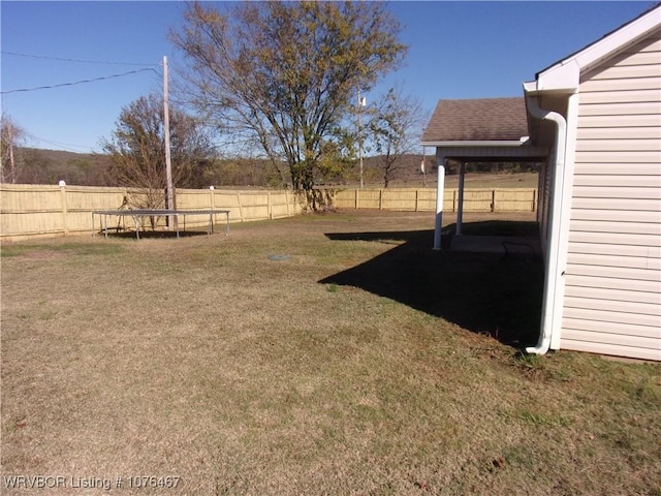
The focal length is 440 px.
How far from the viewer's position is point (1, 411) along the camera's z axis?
3172 millimetres

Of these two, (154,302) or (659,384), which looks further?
(154,302)

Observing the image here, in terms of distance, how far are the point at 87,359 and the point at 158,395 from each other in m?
1.20

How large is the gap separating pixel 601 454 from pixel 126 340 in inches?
171

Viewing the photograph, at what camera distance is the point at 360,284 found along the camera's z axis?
7418mm

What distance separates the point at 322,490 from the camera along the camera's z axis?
7.78 ft

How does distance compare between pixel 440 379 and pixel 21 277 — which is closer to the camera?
pixel 440 379

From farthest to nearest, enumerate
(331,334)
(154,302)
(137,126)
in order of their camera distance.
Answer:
1. (137,126)
2. (154,302)
3. (331,334)

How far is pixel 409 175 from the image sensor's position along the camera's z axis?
5169 centimetres

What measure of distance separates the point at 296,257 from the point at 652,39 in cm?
767

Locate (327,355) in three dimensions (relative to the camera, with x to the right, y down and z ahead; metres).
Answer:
(-0.03, 1.05, 4.25)

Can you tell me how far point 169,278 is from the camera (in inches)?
311

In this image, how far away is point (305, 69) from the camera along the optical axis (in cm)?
2386

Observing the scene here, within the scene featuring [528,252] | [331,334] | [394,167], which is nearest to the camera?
[331,334]

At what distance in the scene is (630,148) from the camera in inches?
155

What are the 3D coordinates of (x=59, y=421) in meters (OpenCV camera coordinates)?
(-1.90, 1.21, 3.06)

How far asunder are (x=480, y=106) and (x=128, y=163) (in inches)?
544

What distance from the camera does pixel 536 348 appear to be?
423cm

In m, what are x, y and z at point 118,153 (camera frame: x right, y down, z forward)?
(-10.81, -4.82, 22.30)

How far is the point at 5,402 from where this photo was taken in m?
3.31

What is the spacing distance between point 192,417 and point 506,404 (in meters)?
2.32

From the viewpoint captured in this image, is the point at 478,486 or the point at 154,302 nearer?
the point at 478,486

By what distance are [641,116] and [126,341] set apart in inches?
215
